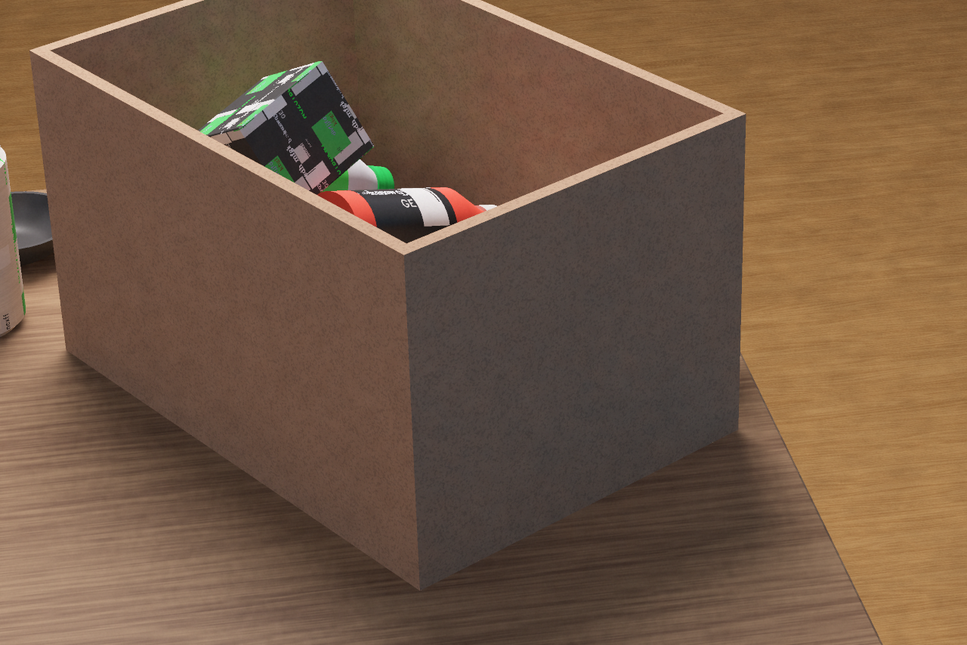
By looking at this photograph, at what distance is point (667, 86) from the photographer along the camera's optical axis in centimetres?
158.2

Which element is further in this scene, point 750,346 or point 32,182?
point 32,182

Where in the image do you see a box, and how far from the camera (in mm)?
[295, 127], 1576 mm

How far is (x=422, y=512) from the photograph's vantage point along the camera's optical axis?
1487 millimetres

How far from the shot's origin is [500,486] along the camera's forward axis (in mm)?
1523

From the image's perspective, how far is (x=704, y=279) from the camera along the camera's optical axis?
1576 mm

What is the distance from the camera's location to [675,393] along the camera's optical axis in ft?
5.245

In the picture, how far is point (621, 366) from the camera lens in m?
1.555

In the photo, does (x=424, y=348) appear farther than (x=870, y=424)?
No

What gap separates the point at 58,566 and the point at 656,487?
36.4 centimetres

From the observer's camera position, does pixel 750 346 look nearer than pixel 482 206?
No

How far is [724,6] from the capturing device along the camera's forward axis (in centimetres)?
430.9

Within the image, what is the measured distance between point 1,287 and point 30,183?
2077mm

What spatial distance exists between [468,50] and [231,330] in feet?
0.900

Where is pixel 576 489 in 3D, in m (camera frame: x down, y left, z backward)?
(0.100, -0.056, -1.569)

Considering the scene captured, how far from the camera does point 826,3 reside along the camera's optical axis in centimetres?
430.8

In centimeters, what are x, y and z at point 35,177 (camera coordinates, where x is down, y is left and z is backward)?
(-21.3, 65.5, -382.0)

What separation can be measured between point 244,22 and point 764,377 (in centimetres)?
162.1
